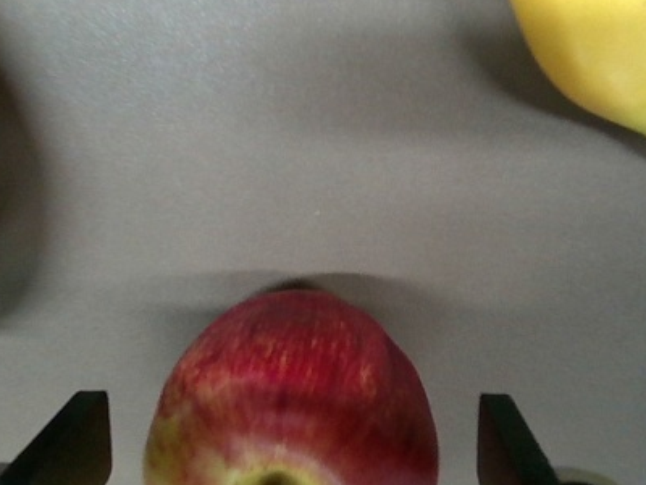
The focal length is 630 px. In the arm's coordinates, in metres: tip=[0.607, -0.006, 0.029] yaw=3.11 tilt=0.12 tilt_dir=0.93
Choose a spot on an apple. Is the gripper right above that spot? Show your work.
Apple: pixel (291, 435)
Where the gripper would land: (293, 428)
Gap right in the image ≈ 0.004 m
Gap up in the image ≈ 0.016 m
Image right, in the arm's axes = (cos(yaw), sin(yaw)) = (cos(3.11), sin(3.11)) = (-1.000, 0.032)
Image up, in the arm's axes = (-sin(yaw), cos(yaw)) = (-0.032, -1.000)
Move = gap right × image right + gap up × image up = 0.004 × (-1.000, 0.032) + 0.016 × (-0.032, -1.000) = (-0.005, -0.016) m
New position = tip + move = (0.607, -0.006) + (-0.005, -0.016) = (0.602, -0.022) m
Distance to move = √((-0.005)² + (-0.016)²) = 0.017 m
Lined up (within 0.02 m)? 0.017 < 0.02, so yes
